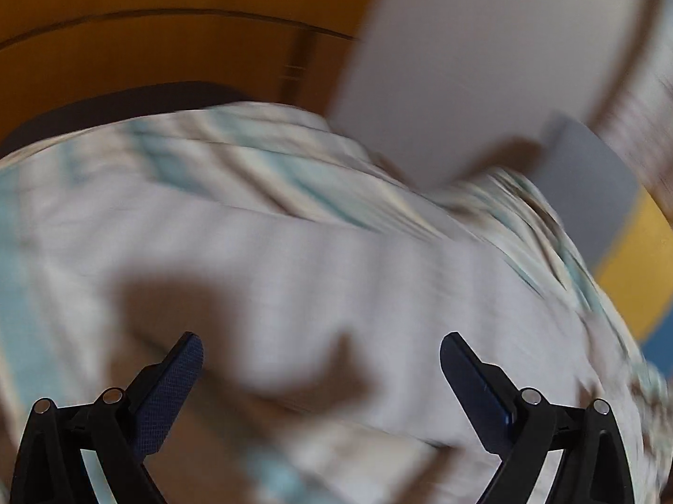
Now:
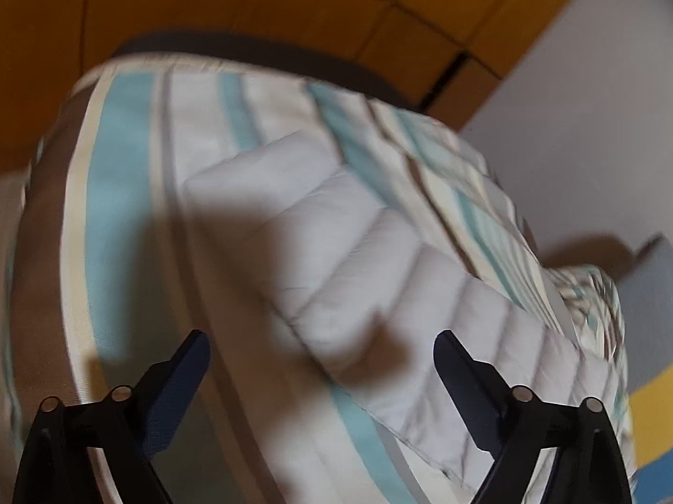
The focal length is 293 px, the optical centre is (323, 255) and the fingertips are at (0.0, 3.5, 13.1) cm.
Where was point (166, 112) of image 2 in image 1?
[21, 191]
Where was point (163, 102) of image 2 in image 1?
[19, 184]
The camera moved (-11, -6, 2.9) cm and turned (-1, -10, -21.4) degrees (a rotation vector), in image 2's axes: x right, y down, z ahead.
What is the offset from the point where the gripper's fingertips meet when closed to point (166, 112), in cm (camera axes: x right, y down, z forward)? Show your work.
Match in image 1: (21, 191)
Lens distortion: too large to triangulate
Estimated depth: about 19.4 cm
Right of the camera: about -12.9 cm
Down from the camera: about -11.7 cm
Offset = (right, down, depth) - fingertips = (-12.9, -11.7, 19.4) - (0.0, 3.5, 13.1) = (-12.9, -15.2, 6.3) cm
Between the fingers? no
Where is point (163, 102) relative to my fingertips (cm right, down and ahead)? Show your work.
Match in image 1: (19, 184)
Lens distortion: too large to triangulate
Estimated depth: about 19.9 cm
Right of the camera: about -13.9 cm
Down from the camera: about -13.3 cm
Offset = (right, down, depth) - fingertips = (-13.9, -13.3, 19.9) - (0.0, 3.5, 13.1) = (-13.9, -16.8, 6.8) cm
Between the fingers? no
